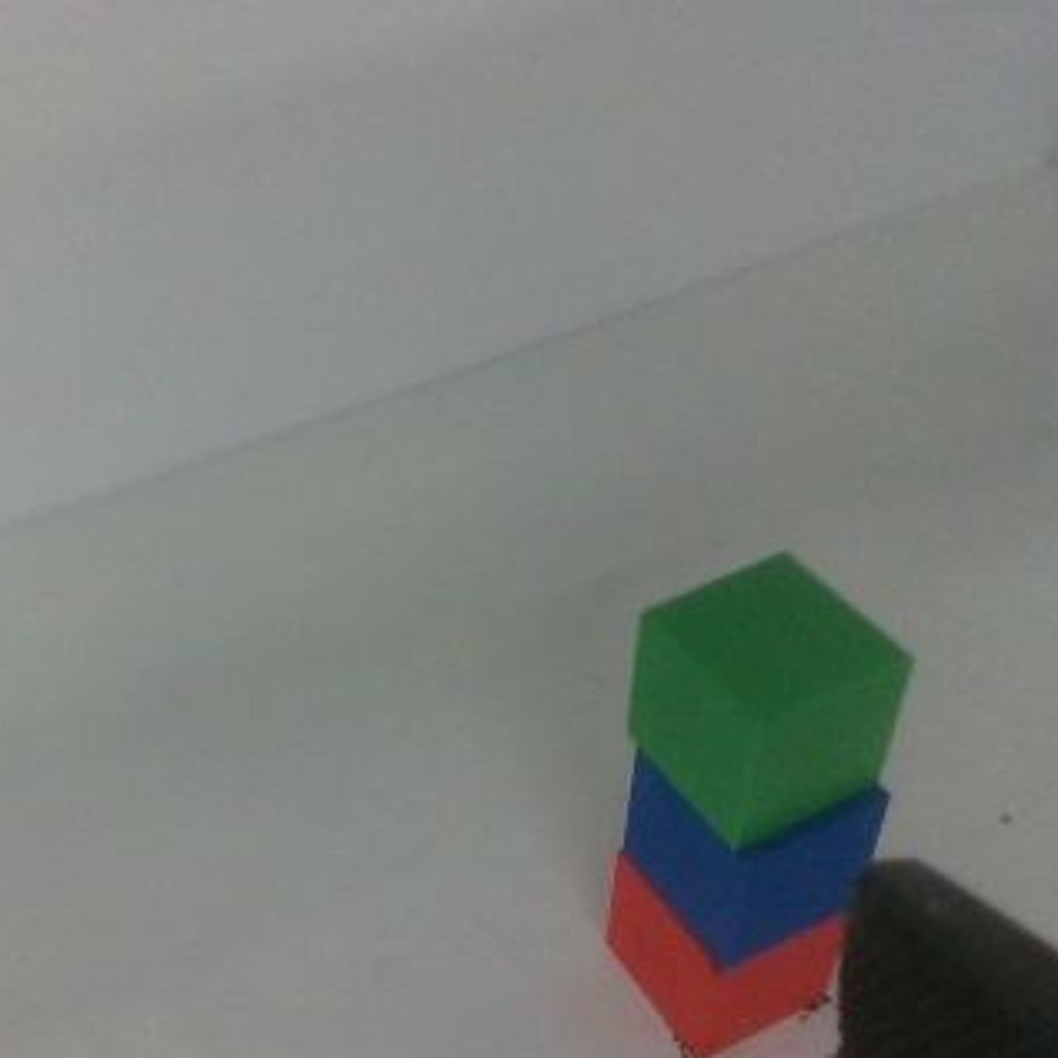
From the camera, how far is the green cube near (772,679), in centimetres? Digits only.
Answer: 38.6
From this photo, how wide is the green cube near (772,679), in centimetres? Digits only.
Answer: 7.5
